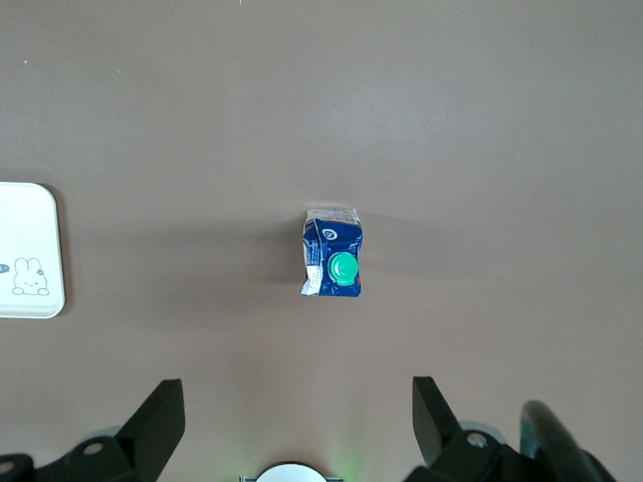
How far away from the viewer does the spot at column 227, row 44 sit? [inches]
22.1 inches, roughly.
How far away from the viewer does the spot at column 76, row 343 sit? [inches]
25.8 inches, roughly.
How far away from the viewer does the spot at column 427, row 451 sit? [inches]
5.0 inches, roughly.
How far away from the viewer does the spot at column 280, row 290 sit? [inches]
24.9 inches, roughly.
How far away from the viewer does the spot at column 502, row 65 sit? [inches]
22.2 inches, roughly.
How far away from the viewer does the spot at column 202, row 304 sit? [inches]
25.1 inches, roughly.
